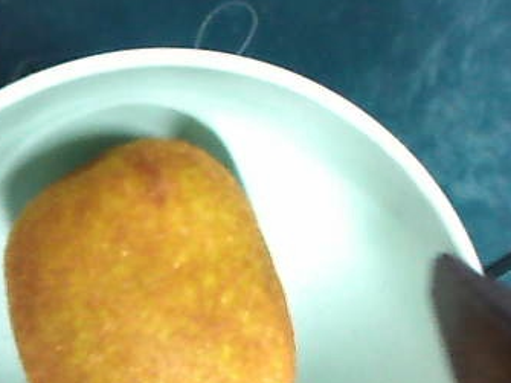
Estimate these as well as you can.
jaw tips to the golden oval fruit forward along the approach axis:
0.6cm
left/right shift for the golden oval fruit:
left 0.7cm
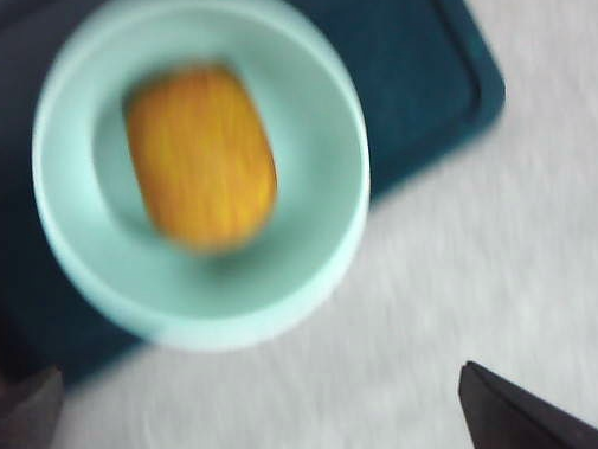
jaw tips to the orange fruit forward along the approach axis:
10.2cm
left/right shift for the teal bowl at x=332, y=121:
right 2.7cm
